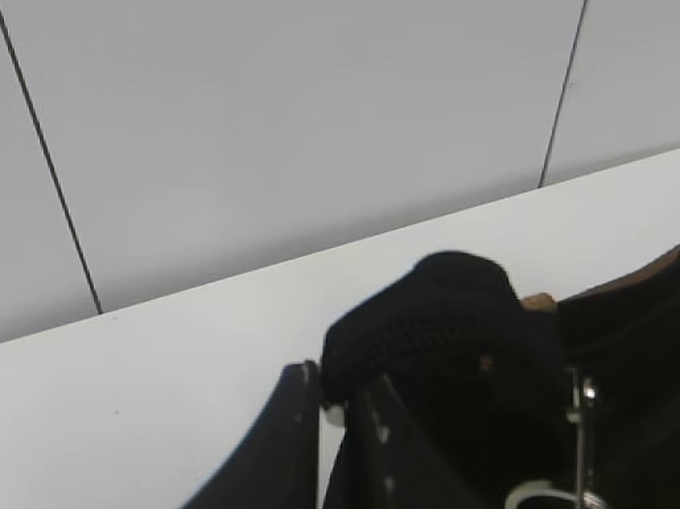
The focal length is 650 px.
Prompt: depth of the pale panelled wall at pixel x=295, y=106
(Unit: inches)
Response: 17.5

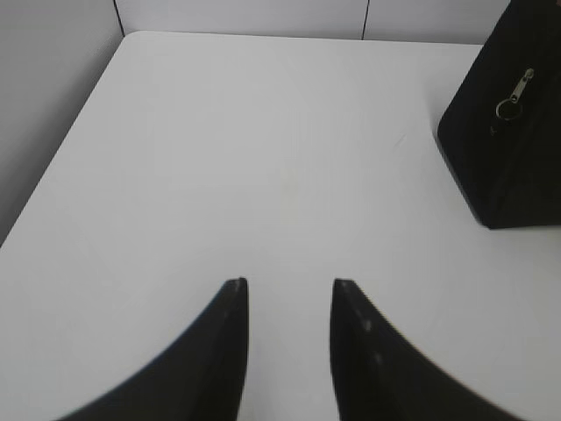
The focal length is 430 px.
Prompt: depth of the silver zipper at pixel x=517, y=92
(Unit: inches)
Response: 15.1

